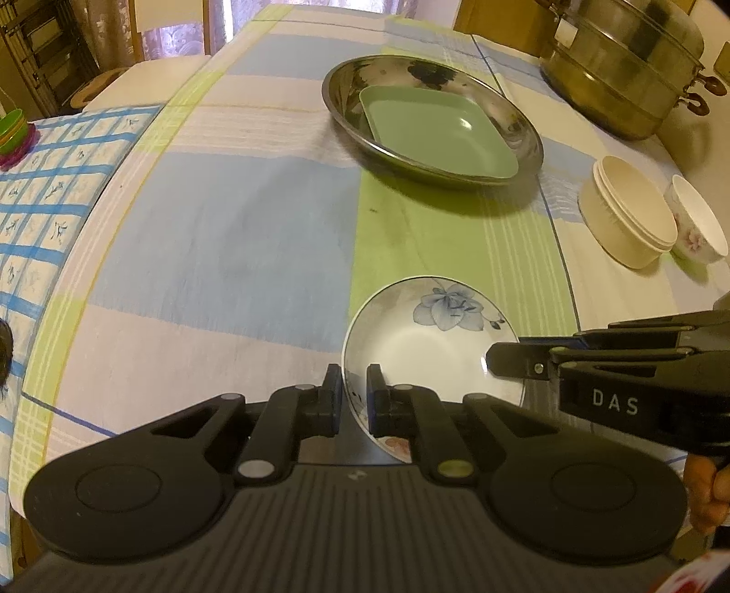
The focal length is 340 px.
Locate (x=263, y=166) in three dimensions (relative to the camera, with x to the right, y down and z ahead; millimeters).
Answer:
(-72, -95, 249)

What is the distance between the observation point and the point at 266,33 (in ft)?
1.29

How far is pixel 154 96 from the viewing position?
2.701 feet

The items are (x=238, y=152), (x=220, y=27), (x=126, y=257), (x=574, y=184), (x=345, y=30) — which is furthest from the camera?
(x=220, y=27)

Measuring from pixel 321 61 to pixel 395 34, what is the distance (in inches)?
7.40

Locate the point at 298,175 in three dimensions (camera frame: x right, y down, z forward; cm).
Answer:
(-4.4, -8.5, 24.8)

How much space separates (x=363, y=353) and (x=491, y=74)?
475 mm

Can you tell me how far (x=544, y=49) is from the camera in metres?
0.42

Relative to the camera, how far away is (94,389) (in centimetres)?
15.3

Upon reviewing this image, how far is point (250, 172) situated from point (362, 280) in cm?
12.5

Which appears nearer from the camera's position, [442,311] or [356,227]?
[442,311]

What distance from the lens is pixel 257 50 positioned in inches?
14.08

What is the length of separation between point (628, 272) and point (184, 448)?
0.36m

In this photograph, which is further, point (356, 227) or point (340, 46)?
point (340, 46)

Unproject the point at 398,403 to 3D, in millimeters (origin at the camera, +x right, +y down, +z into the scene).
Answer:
(14, 37, 103)

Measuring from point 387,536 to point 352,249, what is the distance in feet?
0.62

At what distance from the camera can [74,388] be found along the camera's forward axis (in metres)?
0.15

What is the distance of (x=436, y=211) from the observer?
250 mm

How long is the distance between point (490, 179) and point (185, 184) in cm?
23.3

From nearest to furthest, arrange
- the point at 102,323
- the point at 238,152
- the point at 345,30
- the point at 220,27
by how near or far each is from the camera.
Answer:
the point at 102,323
the point at 238,152
the point at 345,30
the point at 220,27

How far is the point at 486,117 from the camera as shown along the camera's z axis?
0.31 m

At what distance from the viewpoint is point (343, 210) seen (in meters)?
0.24

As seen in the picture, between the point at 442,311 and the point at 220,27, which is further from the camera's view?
the point at 220,27
